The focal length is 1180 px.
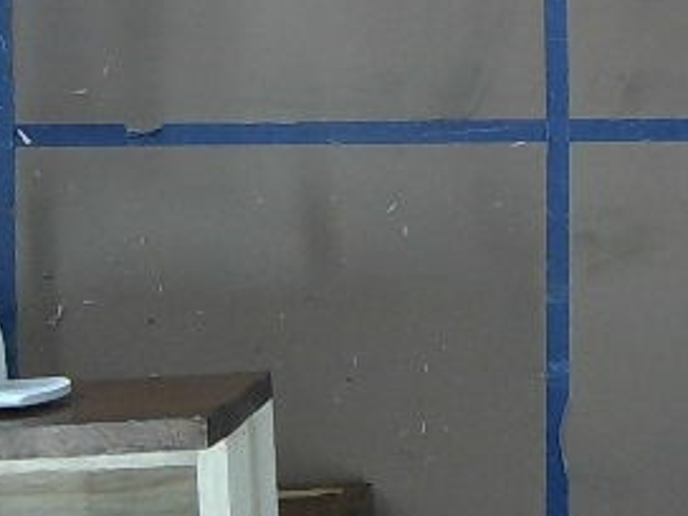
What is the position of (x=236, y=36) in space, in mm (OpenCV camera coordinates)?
(-47, -97, 518)

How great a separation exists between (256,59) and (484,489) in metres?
0.214

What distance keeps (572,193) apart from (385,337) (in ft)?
0.340

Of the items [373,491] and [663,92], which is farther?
[373,491]

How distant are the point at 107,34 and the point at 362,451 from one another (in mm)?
215

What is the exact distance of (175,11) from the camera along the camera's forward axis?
521mm

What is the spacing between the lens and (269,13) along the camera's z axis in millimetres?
515

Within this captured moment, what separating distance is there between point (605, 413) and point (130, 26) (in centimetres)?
26.9

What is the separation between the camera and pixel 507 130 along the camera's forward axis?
0.504m

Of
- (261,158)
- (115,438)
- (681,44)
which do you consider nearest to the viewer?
(115,438)

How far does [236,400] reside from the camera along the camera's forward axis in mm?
391

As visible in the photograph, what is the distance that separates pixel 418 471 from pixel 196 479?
146 millimetres

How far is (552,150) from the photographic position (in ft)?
1.647

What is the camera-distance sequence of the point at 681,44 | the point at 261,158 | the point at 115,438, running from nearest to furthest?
the point at 115,438, the point at 681,44, the point at 261,158

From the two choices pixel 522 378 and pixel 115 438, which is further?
pixel 522 378

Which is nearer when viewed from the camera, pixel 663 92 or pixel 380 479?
pixel 663 92

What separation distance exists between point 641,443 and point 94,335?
0.806 feet

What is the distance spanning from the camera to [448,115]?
0.507 m

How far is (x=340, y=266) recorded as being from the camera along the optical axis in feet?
1.711

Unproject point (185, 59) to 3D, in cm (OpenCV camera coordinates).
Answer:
(-6.9, -8.7, 52.3)

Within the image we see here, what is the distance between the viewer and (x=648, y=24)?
0.490 metres

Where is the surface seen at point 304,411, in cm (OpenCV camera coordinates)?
(-1.7, 6.7, 53.0)

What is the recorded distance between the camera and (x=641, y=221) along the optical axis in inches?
19.66
